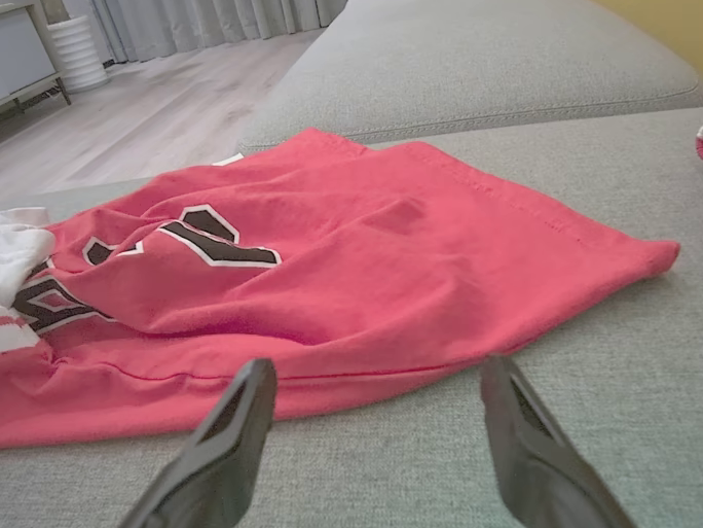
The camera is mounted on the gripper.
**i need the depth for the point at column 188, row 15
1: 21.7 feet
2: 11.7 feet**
2

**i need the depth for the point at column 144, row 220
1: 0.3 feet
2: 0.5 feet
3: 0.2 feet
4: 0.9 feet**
4

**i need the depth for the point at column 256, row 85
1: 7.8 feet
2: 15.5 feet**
1

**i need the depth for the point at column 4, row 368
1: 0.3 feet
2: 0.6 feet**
2

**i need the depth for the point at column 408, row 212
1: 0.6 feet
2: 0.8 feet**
2

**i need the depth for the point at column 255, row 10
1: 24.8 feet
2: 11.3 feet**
2

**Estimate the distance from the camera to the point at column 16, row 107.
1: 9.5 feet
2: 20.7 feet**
1

